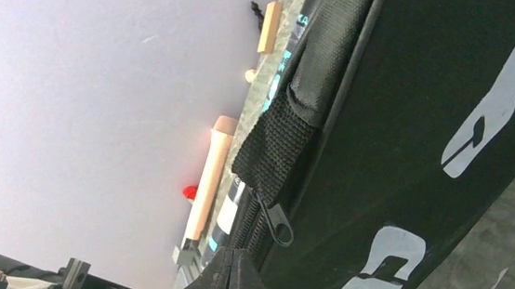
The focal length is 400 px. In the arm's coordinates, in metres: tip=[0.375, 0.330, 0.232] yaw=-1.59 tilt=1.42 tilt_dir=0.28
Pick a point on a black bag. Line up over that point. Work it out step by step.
Black bag: at (437, 74)
Where the gripper would land: (283, 262)
Gap right in the picture: about 0.062 m
Gap up in the picture: about 0.056 m
Picture right, in the arm's axes = (cos(yaw), sin(yaw)) = (cos(-1.59), sin(-1.59)) = (-0.019, -1.000)
Picture up, in the arm's axes = (-sin(yaw), cos(yaw)) = (1.000, -0.019)
Move = gap right * picture right + gap up * picture up = 0.062 * (-0.019, -1.000) + 0.056 * (1.000, -0.019) = (0.055, -0.063) m
Goal = tip + move = (0.375, 0.330) + (0.055, -0.063) = (0.430, 0.267) m
Length of the move = sqrt(0.055^2 + (-0.063)^2) = 0.084 m
Lined up before the move (within 0.02 m)? 0.084 >= 0.02, so no
